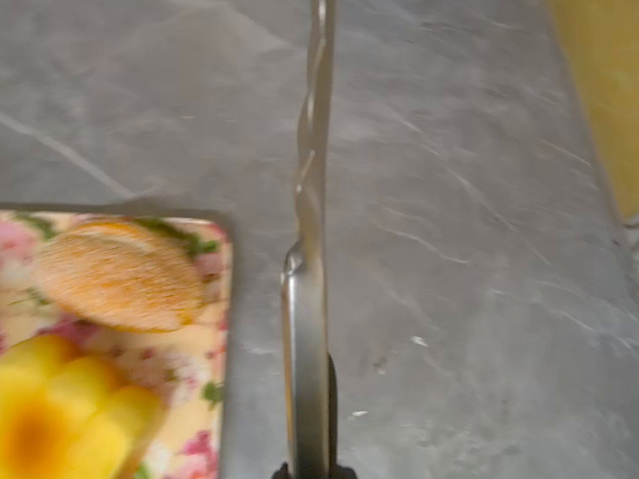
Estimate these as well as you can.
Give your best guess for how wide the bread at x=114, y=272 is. roughly 6.7cm
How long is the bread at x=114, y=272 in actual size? Estimated 10.4cm.
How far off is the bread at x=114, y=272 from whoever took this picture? Approximately 25.3cm.
